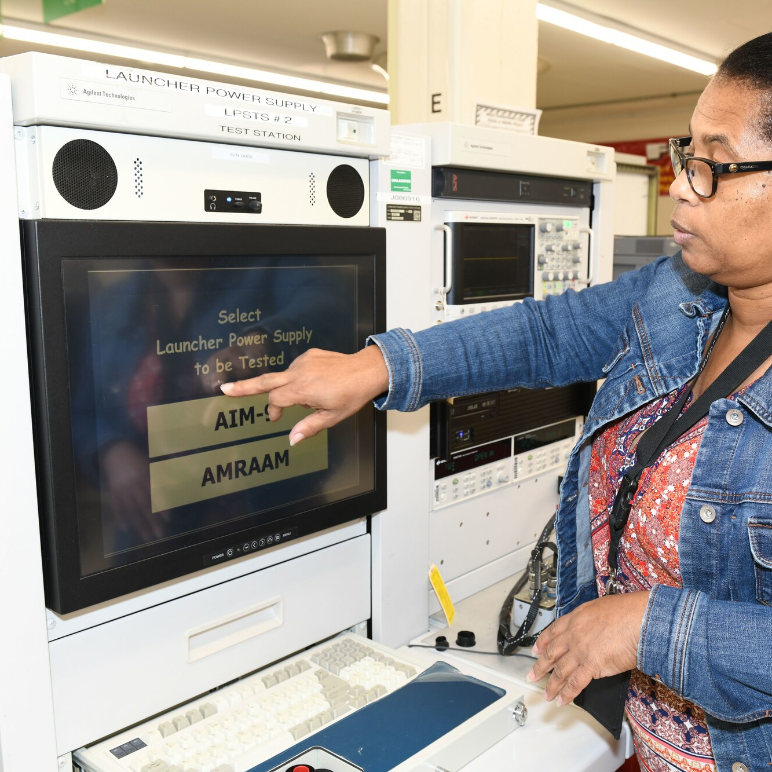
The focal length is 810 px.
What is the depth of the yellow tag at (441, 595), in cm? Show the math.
Edges: (429, 565), (453, 621)
True size ~ 11.8 cm
Apparent size = sqrt((453 - 429)**2 + (621 - 565)**2) = 61 px
Depth = focal length * true size / apparent size = 810 * 11.8 / 61 = 156.7 cm
